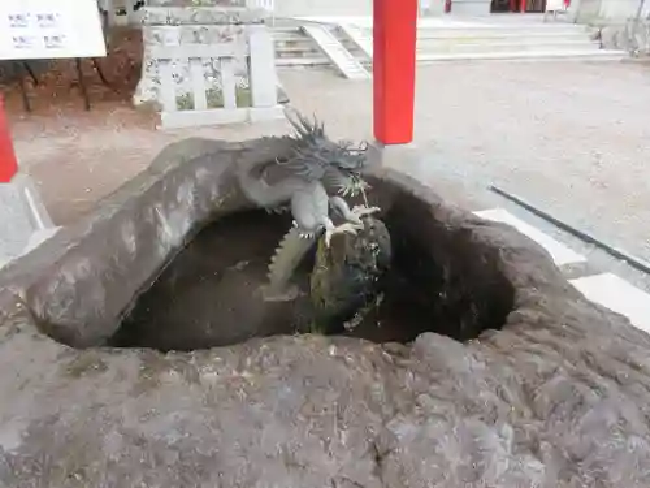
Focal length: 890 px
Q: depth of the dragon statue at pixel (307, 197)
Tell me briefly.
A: Maybe 10 ft.
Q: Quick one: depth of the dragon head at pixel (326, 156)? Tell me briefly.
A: Depth: 10 ft.
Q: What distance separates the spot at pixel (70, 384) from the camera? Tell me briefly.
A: Estimated at 9 ft.
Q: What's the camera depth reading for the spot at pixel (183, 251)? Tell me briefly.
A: Its depth is about 11 ft.
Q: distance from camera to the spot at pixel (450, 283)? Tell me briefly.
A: Estimated at 10 ft.
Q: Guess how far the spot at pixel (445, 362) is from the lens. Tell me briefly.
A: 9 ft.
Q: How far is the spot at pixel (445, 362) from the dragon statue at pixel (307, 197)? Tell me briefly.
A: It's about 3 ft.
